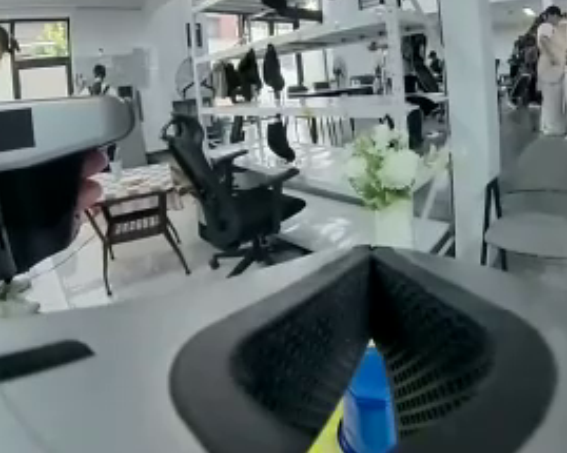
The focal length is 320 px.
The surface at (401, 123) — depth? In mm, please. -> 1187 millimeters
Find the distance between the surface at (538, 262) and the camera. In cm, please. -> 151 centimeters
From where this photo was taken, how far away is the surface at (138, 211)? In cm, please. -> 238 centimeters
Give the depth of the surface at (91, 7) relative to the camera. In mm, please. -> 3927 millimeters
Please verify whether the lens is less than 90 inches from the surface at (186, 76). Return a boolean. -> false
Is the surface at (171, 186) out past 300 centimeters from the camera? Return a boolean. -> false
